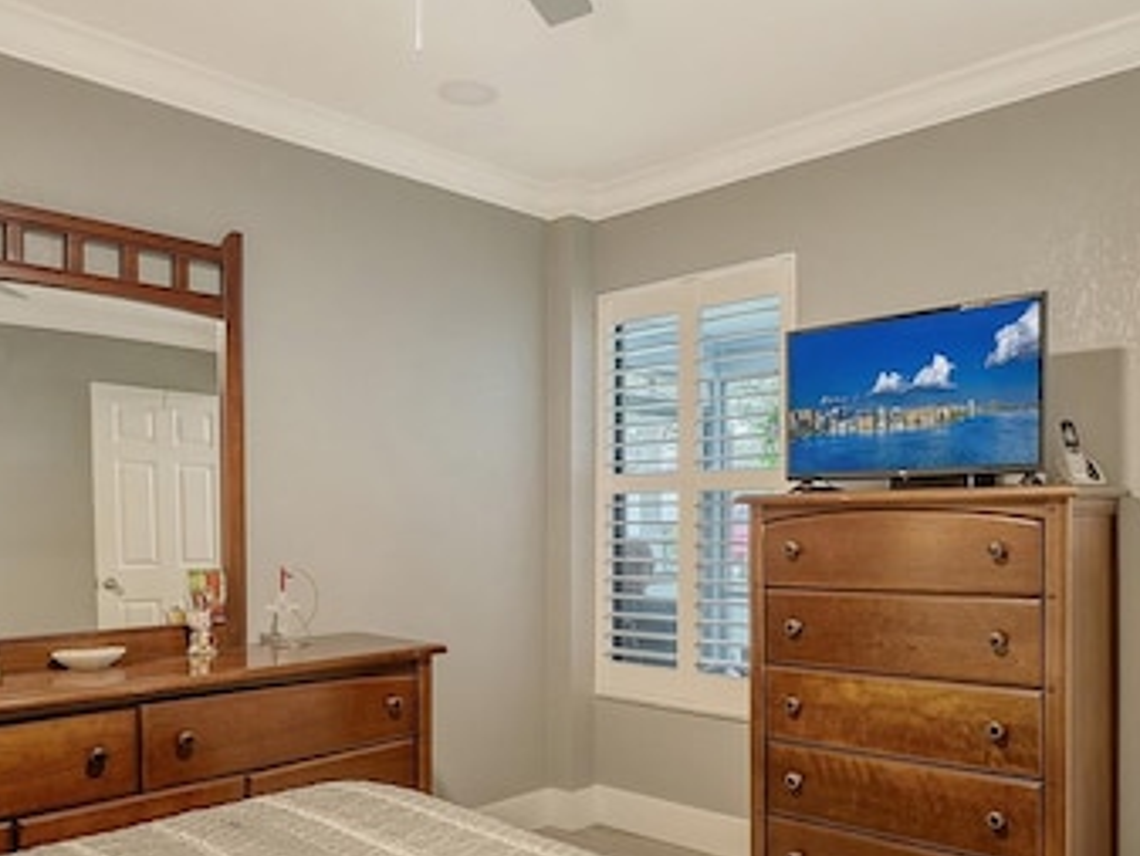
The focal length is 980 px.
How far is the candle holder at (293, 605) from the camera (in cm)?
320.0
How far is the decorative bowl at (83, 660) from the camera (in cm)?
268.8
